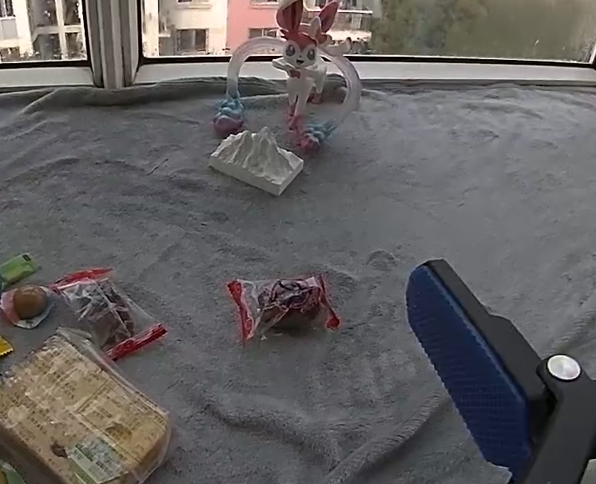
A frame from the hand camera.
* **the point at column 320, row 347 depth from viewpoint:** 14.7 inches
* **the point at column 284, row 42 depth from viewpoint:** 21.2 inches
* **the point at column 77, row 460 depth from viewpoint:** 9.8 inches
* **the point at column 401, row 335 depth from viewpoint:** 15.3 inches
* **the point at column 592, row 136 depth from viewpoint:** 25.8 inches
